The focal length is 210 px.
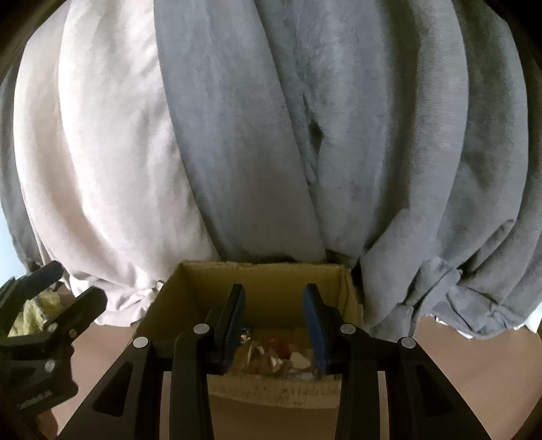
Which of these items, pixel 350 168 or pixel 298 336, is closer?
pixel 350 168

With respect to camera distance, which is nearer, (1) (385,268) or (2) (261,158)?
(2) (261,158)

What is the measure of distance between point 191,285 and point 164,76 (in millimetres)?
304

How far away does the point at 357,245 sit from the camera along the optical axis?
244 millimetres

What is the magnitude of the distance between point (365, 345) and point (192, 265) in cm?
26.3

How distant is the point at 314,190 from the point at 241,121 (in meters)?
0.094

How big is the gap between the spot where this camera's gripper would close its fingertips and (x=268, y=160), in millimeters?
110

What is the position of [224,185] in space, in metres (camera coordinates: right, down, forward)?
(-0.059, -0.056, 0.243)

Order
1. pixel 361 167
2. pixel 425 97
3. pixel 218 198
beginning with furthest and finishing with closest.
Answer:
pixel 218 198 → pixel 361 167 → pixel 425 97

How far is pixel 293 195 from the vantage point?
0.195 m

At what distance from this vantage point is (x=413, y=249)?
0.537ft

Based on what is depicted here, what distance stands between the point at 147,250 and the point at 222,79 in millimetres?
234

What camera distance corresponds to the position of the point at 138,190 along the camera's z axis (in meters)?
0.210

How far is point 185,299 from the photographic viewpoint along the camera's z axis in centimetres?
28.1

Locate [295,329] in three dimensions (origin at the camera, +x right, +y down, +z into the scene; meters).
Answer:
(0.037, 0.161, 0.322)

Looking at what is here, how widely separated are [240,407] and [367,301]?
0.233m

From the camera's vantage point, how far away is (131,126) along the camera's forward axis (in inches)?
6.97

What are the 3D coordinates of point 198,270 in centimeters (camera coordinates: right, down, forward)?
(-10.8, 5.4, 28.4)

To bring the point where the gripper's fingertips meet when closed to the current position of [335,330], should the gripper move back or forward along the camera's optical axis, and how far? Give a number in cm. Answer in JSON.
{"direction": "back", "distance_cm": 5.2}

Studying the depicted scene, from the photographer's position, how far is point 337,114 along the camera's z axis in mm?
144

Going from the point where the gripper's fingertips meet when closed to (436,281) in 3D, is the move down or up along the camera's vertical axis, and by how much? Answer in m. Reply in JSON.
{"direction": "down", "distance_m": 0.026}

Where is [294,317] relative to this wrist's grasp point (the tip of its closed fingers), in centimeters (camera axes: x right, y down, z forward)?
(3.2, 9.7, 18.0)

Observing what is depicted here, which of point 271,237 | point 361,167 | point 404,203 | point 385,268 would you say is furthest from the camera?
point 271,237

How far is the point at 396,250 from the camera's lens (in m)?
0.177

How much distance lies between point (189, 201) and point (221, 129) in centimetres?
11.3

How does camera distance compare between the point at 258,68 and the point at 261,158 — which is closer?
the point at 258,68

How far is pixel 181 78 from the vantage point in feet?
0.584
